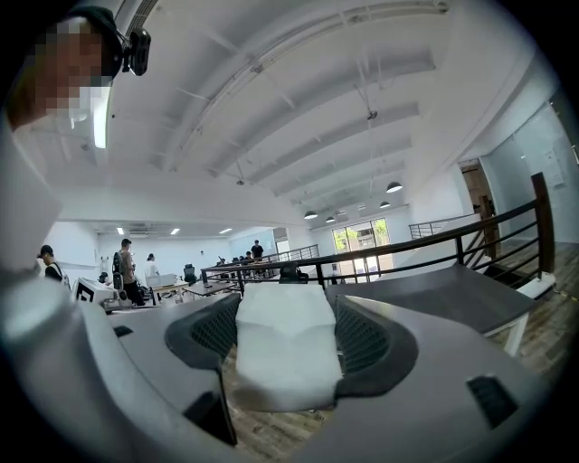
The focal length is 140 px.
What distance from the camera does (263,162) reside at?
4.094 meters

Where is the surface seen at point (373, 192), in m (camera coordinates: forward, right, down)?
(6.741, 4.697, -2.193)

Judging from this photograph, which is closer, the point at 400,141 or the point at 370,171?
the point at 400,141

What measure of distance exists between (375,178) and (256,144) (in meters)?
5.253

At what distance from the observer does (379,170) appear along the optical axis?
5079mm

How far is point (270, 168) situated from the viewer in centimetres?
443.2

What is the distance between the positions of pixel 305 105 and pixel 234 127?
5.052 feet

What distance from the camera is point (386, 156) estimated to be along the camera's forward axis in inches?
161.45

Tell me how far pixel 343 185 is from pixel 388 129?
3.228 metres

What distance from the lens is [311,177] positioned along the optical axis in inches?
210.46

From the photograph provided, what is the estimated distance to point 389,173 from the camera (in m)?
4.868

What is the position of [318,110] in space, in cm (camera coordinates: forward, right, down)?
(242.7, 67.8, -269.1)

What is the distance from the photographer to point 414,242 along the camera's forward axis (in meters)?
1.017

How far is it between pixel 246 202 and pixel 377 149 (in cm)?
503.4

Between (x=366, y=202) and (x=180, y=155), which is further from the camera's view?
(x=366, y=202)

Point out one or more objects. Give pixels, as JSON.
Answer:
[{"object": "white tissue pack", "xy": [284, 348]}]

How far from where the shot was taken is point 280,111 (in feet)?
7.500

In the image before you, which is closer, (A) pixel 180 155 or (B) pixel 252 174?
(A) pixel 180 155
